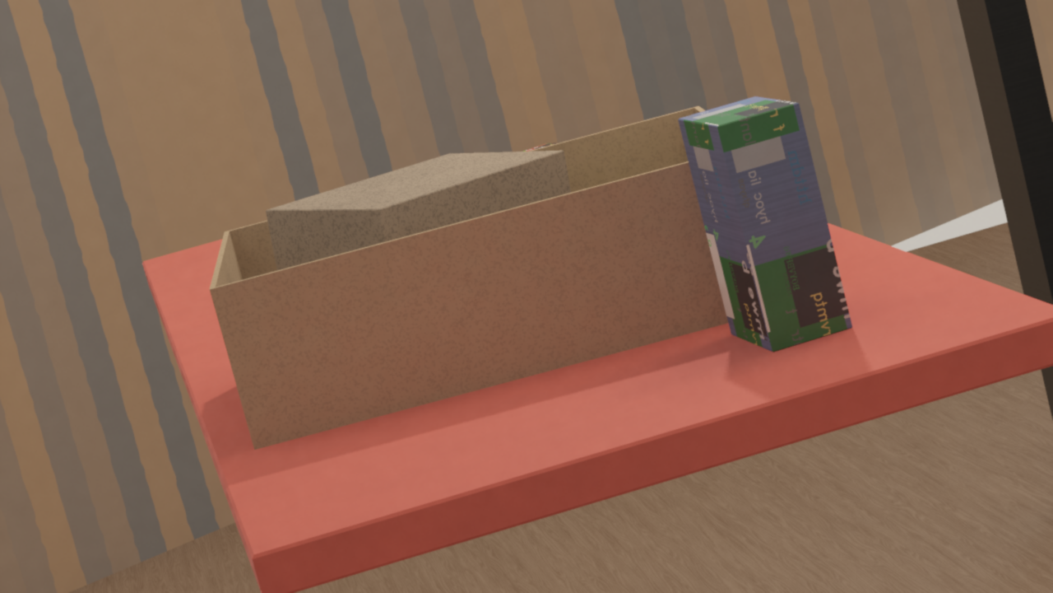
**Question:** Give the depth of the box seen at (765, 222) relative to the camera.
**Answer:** 185 cm

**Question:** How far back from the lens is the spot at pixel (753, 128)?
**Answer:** 184 cm

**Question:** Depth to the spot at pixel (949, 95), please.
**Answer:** 697 cm

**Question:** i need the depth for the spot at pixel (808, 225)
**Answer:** 186 cm

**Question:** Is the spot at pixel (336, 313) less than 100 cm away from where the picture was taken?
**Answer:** No

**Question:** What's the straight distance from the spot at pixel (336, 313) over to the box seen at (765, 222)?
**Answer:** 32 cm

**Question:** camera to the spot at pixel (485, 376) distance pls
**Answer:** 199 cm

